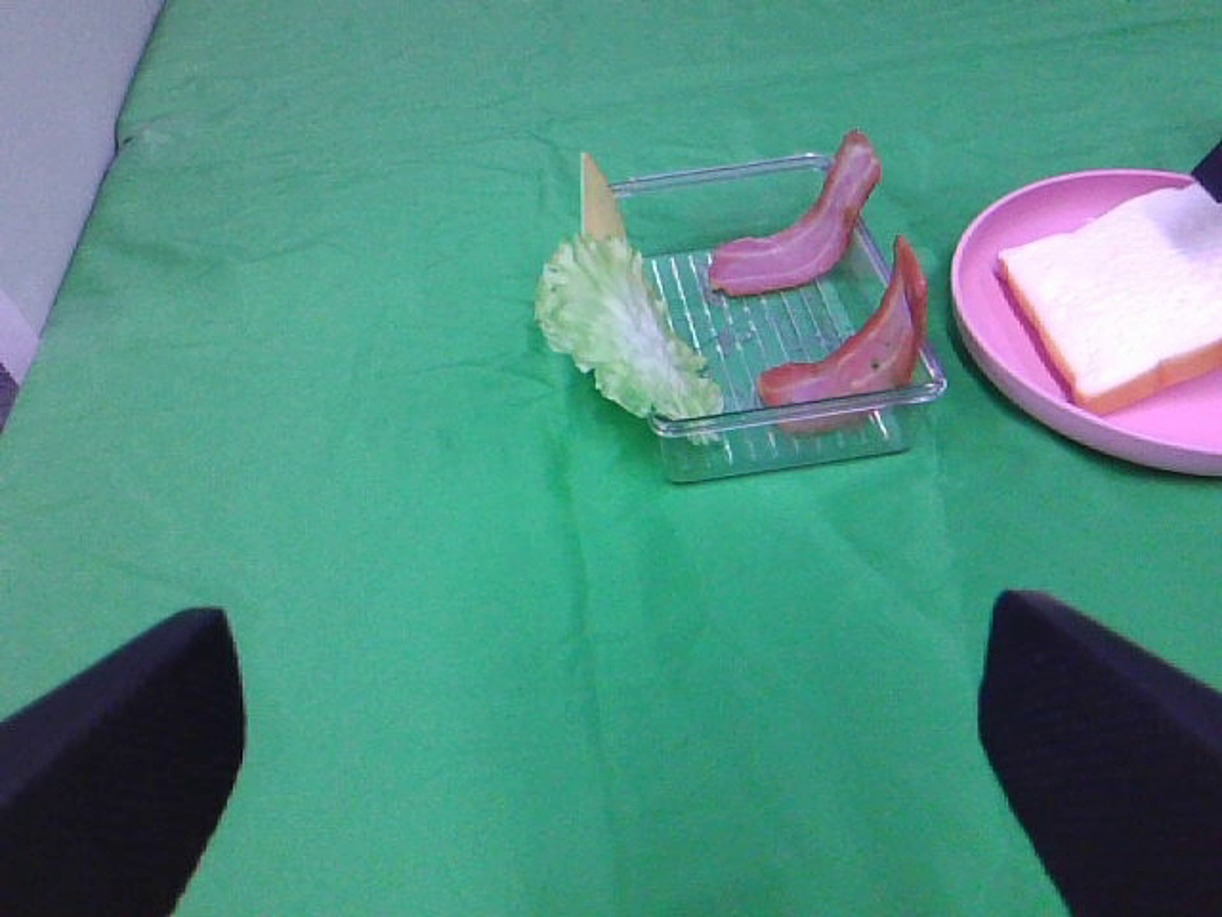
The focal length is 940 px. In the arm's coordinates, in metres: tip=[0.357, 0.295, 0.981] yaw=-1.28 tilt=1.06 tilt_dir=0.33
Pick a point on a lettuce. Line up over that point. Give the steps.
Lettuce: pixel (600, 314)
Spot straight below the gripper: below the image
Error right in the image ≈ -0.012 m
Error up in the image ≈ 0.263 m
Image right, in the arm's axes = (cos(yaw), sin(yaw)) = (cos(-1.28), sin(-1.28)) = (0.287, -0.958)
Image up, in the arm's axes = (-sin(yaw), cos(yaw)) = (0.958, 0.287)
Move = error right · image right + error up · image up = -0.012 · (0.287, -0.958) + 0.263 · (0.958, 0.287) = (0.249, 0.087) m
New position = tip + move = (0.357, 0.295) + (0.249, 0.087) = (0.606, 0.382) m
Length of the move = √(0.249² + 0.087²) = 0.264 m
Already lined up (within 0.02 m)? 0.264 ≥ 0.02, so no
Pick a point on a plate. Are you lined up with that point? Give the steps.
Plate: pixel (1169, 430)
Spot straight below the gripper: below the image
Error right in the image ≈ 0.254 m
Error up in the image ≈ 0.229 m
Image right, in the arm's axes = (cos(yaw), sin(yaw)) = (cos(-1.28), sin(-1.28)) = (0.287, -0.958)
Image up, in the arm's axes = (-sin(yaw), cos(yaw)) = (0.958, 0.287)
Move = error right · image right + error up · image up = 0.254 · (0.287, -0.958) + 0.229 · (0.958, 0.287) = (0.292, -0.178) m
New position = tip + move = (0.357, 0.295) + (0.292, -0.178) = (0.649, 0.117) m
Length of the move = √(0.292² + (-0.178)²) = 0.342 m
Lined up (within 0.02 m)? 0.342 ≥ 0.02, so no
